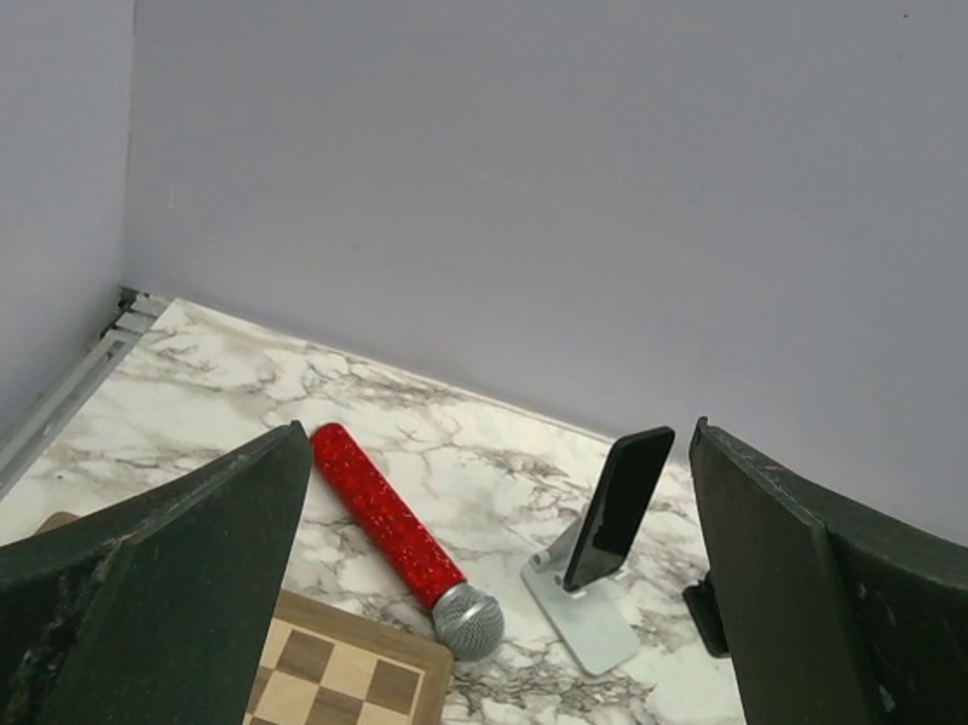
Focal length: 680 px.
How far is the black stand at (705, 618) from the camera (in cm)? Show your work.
Actual size ≈ 6.6 cm
Edges: (696, 585), (717, 657)
Size in pixels = √((717 − 696)² + (657 − 585)²) = 75 px
Depth = focal length × actual size / size in pixels = 680 × 6.6 / 75 = 59.8 cm
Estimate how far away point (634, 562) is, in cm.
66.0
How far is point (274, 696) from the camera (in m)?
0.420
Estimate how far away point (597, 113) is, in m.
0.587
